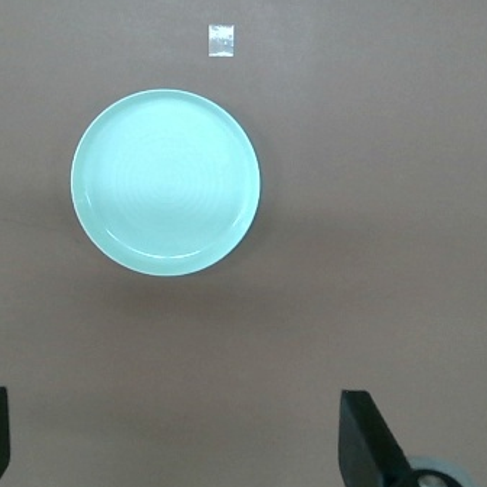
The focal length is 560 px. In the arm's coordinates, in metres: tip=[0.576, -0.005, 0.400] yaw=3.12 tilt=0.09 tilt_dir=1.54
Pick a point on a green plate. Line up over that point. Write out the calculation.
Green plate: at (167, 184)
Spot straight below the gripper: (201, 179)
Error right in the picture: about -0.035 m
Error up in the picture: about -0.006 m
Picture right, in the arm's axes = (cos(yaw), sin(yaw)) = (cos(3.12), sin(3.12)) = (-1.000, 0.022)
Picture up, in the arm's axes = (-sin(yaw), cos(yaw)) = (-0.022, -1.000)
Move = error right * picture right + error up * picture up = -0.035 * (-1.000, 0.022) + (-0.006) * (-0.022, -1.000) = (0.035, 0.005) m
Goal = tip + move = (0.576, -0.005) + (0.035, 0.005) = (0.611, 0.000) m
Length of the move = sqrt(0.035^2 + 0.005^2) = 0.035 m
Lined up to begin with (within 0.02 m)? 0.035 >= 0.02, so no
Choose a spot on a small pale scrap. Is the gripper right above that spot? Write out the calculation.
Small pale scrap: at (222, 39)
Spot straight below the gripper: (201, 179)
Error right in the picture: about 0.022 m
Error up in the picture: about 0.135 m
Picture right, in the arm's axes = (cos(yaw), sin(yaw)) = (cos(3.12), sin(3.12)) = (-1.000, 0.022)
Picture up, in the arm's axes = (-sin(yaw), cos(yaw)) = (-0.022, -1.000)
Move = error right * picture right + error up * picture up = 0.022 * (-1.000, 0.022) + 0.135 * (-0.022, -1.000) = (-0.025, -0.135) m
Goal = tip + move = (0.576, -0.005) + (-0.025, -0.135) = (0.551, -0.140) m
Length of the move = sqrt((-0.025)^2 + (-0.135)^2) = 0.137 m
Lined up (within 0.02 m)? 0.137 >= 0.02, so no
